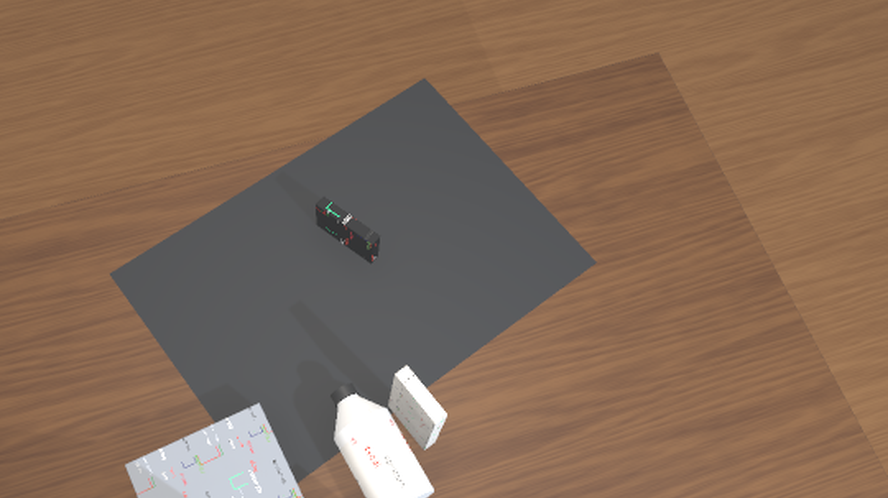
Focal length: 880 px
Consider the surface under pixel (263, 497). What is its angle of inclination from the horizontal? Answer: 0 degrees.
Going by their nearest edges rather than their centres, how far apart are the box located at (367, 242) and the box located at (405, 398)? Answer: 17.3 cm.
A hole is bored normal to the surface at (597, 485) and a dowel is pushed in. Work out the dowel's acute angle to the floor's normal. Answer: 0 degrees.
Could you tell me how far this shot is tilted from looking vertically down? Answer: 27 degrees.
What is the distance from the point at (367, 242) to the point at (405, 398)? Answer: 20.8 cm.
